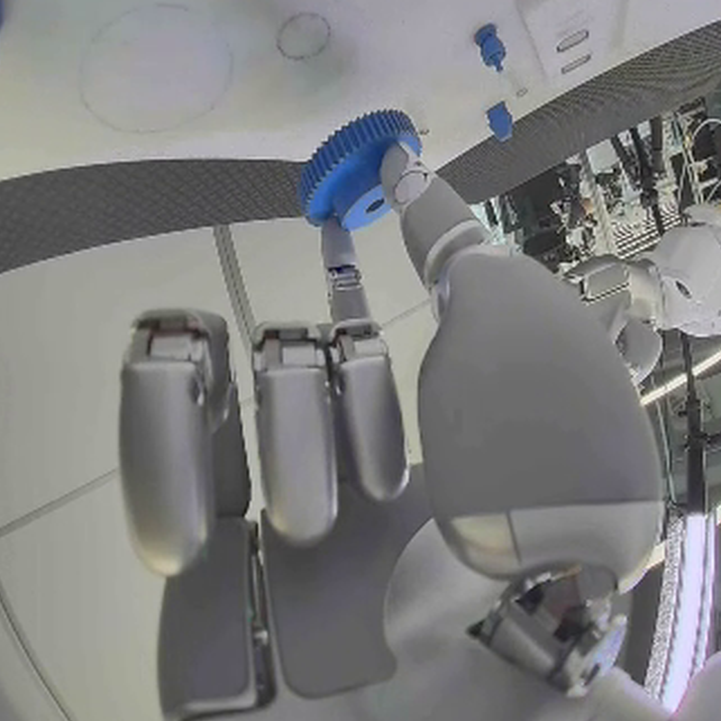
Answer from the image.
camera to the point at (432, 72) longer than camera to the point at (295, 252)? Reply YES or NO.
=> NO
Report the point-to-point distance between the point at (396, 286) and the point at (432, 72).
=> 1.194m
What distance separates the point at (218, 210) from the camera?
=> 0.238m
